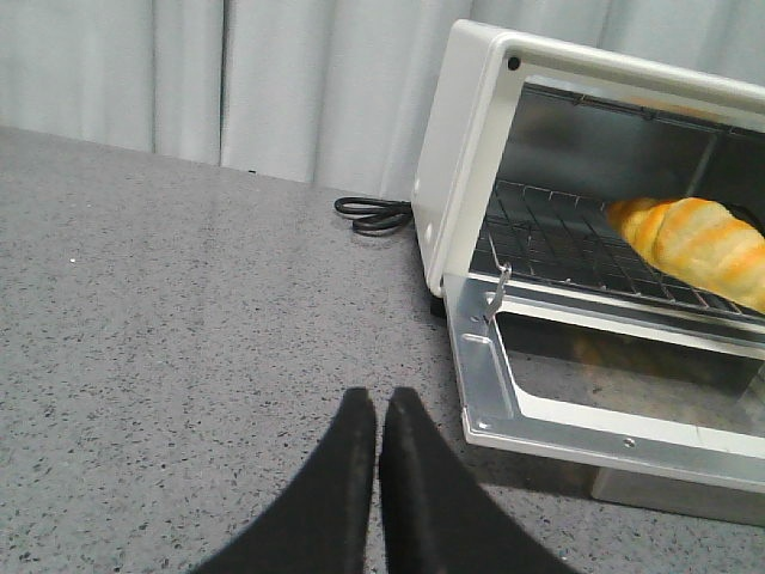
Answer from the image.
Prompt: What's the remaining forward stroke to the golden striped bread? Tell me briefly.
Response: Close to 27.3 cm.

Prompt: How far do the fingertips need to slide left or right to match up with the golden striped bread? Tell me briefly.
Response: Around 20.6 cm to the right.

